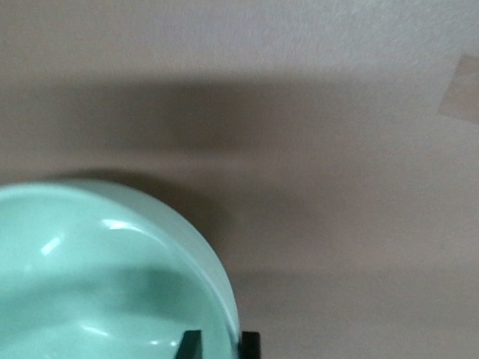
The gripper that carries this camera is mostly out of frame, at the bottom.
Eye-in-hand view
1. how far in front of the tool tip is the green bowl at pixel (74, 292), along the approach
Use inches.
1.6 inches.
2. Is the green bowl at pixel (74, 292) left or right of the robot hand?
Left.
